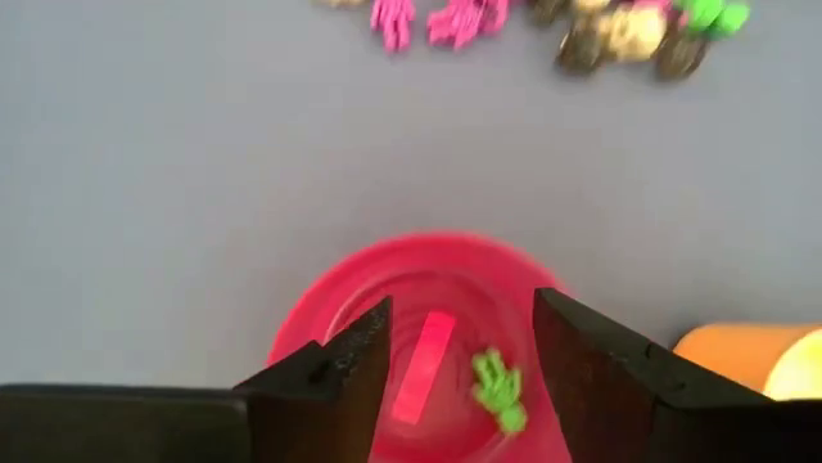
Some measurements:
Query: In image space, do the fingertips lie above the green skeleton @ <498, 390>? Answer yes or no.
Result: Yes.
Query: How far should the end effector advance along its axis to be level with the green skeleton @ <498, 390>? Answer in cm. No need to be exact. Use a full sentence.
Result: Looking down the gripper's axis, the fingertips are behind the green skeleton @ <498, 390> by 4 cm.
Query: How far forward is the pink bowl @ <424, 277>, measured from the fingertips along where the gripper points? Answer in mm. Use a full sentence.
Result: Along where the gripper points, the separation between its tips and the pink bowl @ <424, 277> is 62 mm.
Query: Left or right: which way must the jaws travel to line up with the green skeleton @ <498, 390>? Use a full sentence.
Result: For alignment with the green skeleton @ <498, 390>, the direction of travel is right.
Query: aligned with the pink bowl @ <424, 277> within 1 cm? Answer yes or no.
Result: No.
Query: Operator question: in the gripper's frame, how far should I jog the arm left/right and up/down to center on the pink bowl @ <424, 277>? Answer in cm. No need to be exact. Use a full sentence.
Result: In the gripper's frame, pointing the fingers straight at the pink bowl @ <424, 277> calls for a shift of 1 cm left and 2 cm down.
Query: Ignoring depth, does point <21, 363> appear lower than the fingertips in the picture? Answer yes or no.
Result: Yes.
